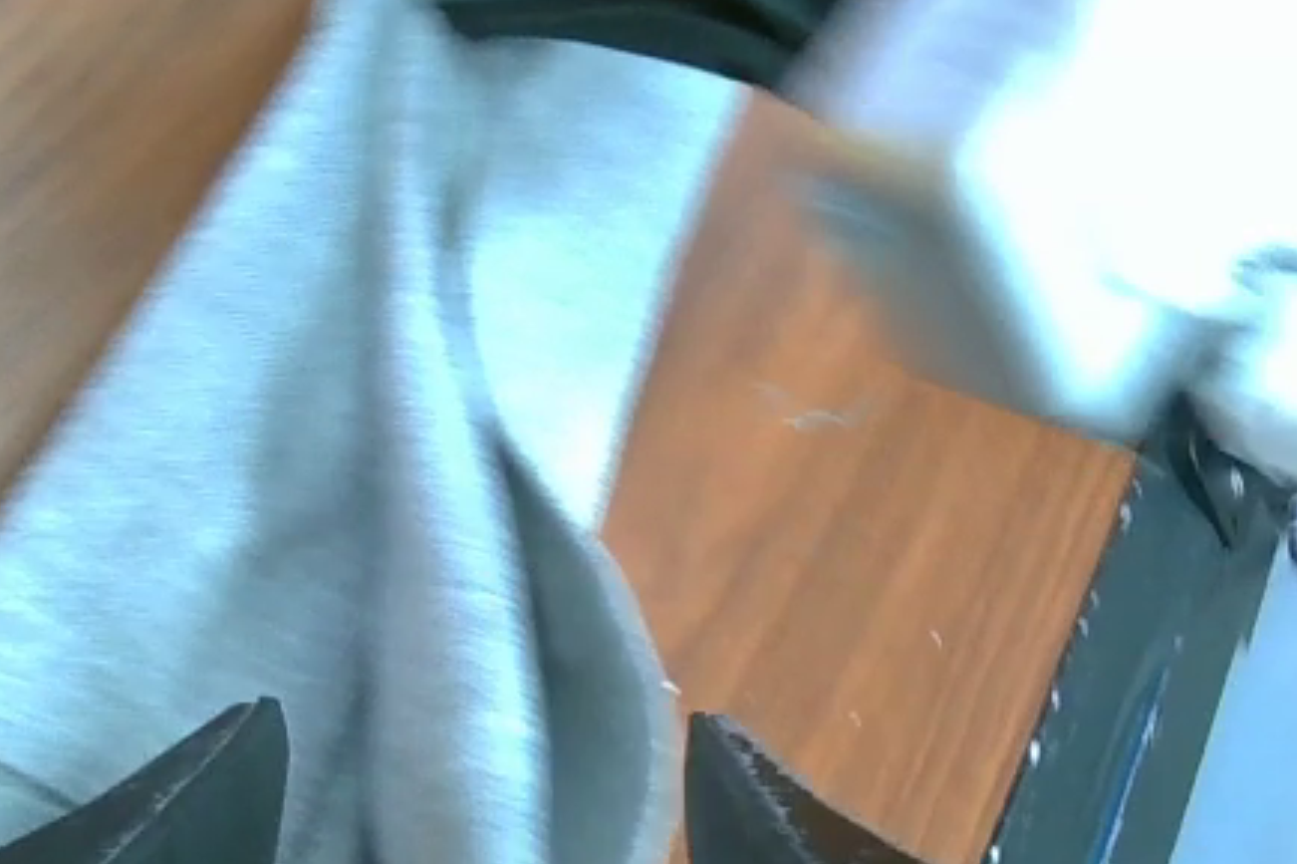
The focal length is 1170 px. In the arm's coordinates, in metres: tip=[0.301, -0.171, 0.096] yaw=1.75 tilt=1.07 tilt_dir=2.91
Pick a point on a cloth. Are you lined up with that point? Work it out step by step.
Cloth: pixel (324, 482)
Going straight down, the gripper lands at: (224, 711)
Offset right in the image ≈ 0.013 m
Offset up in the image ≈ 0.041 m
Image right, in the arm's axes = (cos(yaw), sin(yaw)) = (cos(1.75), sin(1.75)) = (-0.178, 0.984)
Image up, in the arm's axes = (-sin(yaw), cos(yaw)) = (-0.984, -0.178)
Move = offset right × image right + offset up × image up = 0.013 × (-0.178, 0.984) + 0.041 × (-0.984, -0.178) = (-0.043, 0.005) m
New position = tip + move = (0.301, -0.171) + (-0.043, 0.005) = (0.258, -0.166) m
Length of the move = √((-0.043)² + 0.005²) = 0.043 m
Lined up (within 0.02 m)? 0.043 ≥ 0.02, so no
